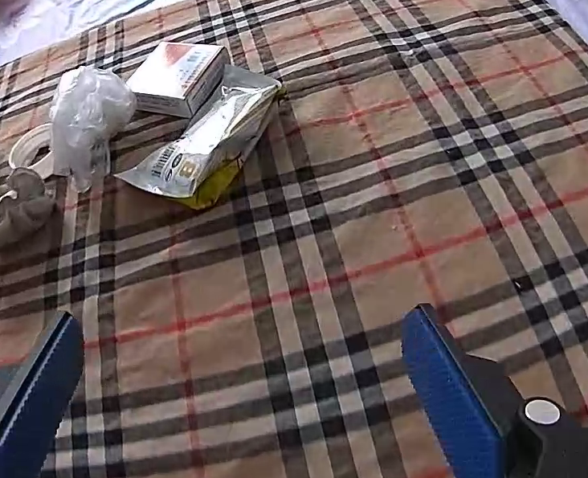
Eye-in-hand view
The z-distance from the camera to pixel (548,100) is 22.9 centimetres.
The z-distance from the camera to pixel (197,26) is 32.6 centimetres.
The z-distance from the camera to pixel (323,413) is 17.2 centimetres.
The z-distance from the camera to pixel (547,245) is 18.8 centimetres.
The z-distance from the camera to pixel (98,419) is 18.3 centimetres.
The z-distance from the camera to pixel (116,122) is 25.1 centimetres.
